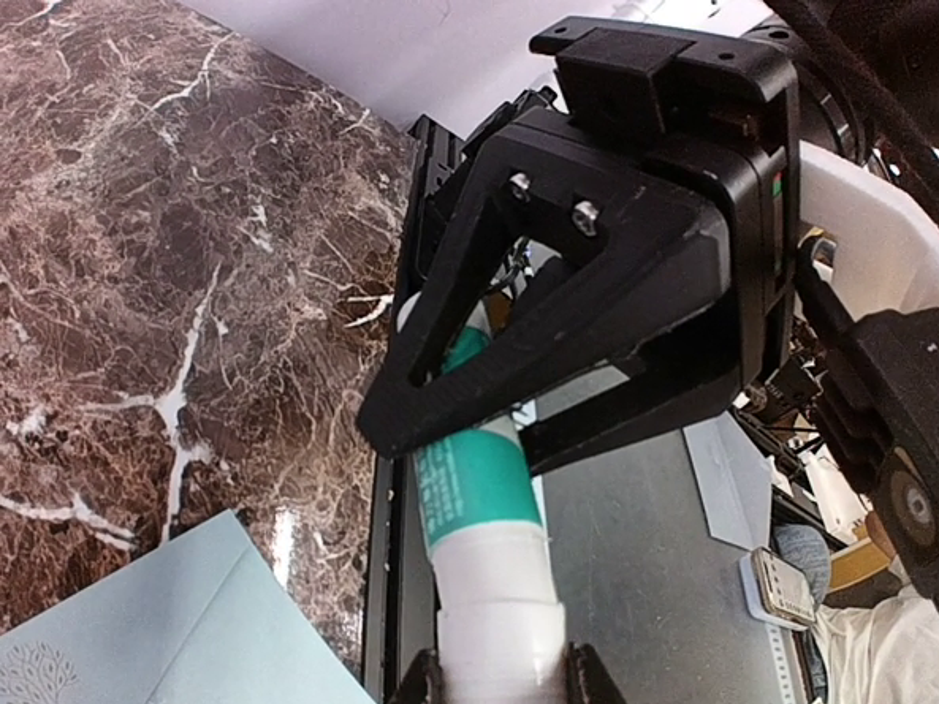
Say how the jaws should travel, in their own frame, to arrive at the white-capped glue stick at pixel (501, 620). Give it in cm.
left 0.1 centimetres, up 1.8 centimetres, back 0.2 centimetres
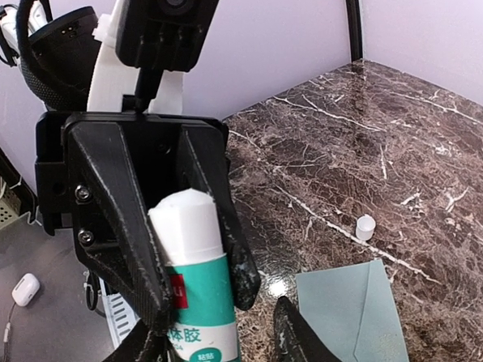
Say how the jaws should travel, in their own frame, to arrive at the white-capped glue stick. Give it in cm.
left 1.0 centimetres, up 4.2 centimetres, back 0.2 centimetres
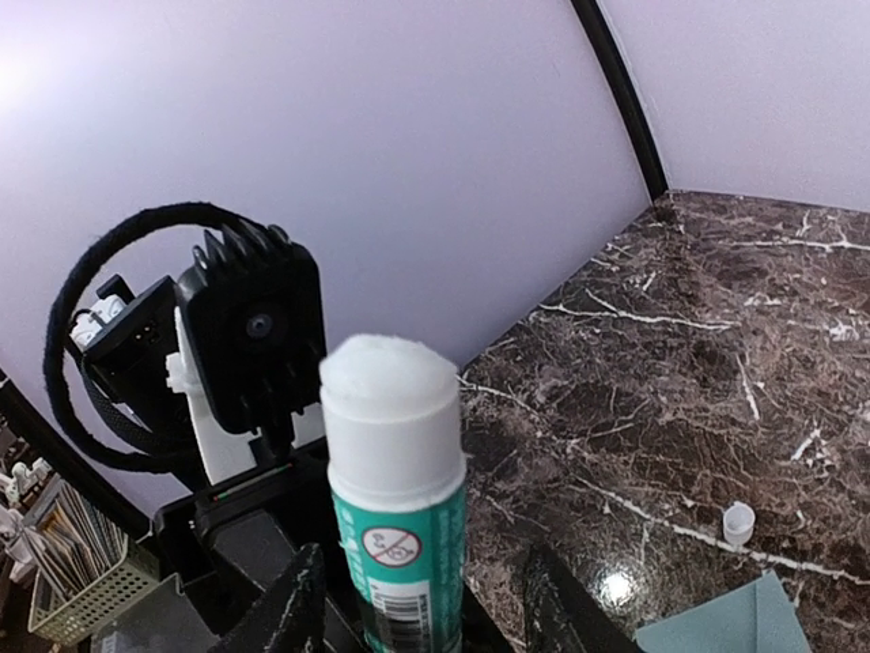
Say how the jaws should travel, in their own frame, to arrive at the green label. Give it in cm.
left 0.3 centimetres, up 2.2 centimetres, back 1.4 centimetres
